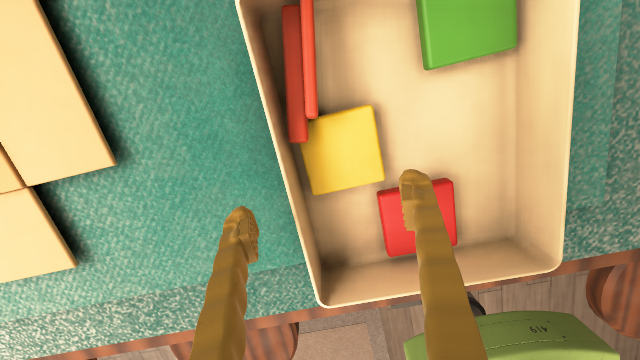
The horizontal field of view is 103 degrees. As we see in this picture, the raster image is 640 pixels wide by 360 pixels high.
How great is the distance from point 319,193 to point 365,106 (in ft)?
0.246

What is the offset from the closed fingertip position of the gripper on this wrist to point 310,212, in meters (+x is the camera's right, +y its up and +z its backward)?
(-0.013, -0.012, -0.050)

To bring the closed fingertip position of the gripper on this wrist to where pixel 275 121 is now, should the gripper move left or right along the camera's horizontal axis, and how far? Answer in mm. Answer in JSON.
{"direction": "left", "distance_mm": 33}

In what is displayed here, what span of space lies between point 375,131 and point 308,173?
6.0 cm

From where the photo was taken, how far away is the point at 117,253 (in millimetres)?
243

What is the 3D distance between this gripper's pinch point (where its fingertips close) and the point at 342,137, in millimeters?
53

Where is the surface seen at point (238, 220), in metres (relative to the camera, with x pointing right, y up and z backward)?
(-0.050, -0.025, -0.156)

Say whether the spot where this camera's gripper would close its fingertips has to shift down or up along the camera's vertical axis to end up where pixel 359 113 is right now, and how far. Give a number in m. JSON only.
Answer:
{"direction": "up", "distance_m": 0.065}

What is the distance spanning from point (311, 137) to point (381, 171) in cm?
6.0

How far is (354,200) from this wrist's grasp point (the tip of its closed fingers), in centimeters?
5.4

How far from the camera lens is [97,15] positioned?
0.604 ft

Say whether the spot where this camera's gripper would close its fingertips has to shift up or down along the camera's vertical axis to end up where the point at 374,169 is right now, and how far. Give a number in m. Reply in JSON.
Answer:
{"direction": "up", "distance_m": 0.025}

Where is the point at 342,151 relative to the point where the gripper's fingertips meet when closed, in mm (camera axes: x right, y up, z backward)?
(13, 38, -21)

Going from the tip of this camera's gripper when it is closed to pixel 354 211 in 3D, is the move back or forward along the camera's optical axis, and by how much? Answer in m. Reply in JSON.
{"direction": "forward", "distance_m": 0.051}

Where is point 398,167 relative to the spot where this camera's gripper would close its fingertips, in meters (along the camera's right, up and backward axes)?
(0.061, 0.027, -0.039)

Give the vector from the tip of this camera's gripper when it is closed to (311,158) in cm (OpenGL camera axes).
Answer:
(-1.1, 3.3, -2.3)

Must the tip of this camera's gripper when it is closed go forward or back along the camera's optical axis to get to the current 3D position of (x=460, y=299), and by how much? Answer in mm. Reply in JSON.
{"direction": "back", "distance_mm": 104}

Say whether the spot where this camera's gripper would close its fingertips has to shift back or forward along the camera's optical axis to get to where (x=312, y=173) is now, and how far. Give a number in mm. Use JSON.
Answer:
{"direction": "forward", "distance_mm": 27}

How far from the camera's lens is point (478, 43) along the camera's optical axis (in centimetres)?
17.1

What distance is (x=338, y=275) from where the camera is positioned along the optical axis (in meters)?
0.228
